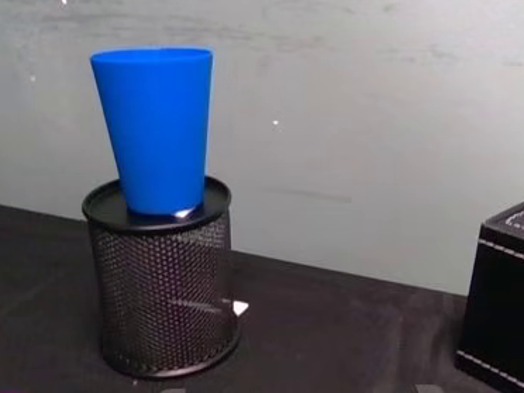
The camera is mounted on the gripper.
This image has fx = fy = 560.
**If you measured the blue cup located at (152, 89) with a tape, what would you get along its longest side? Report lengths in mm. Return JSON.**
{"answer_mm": 93}

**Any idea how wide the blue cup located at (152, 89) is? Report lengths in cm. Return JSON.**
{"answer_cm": 5.0}

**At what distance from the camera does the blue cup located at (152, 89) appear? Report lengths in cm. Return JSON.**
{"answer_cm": 26.5}

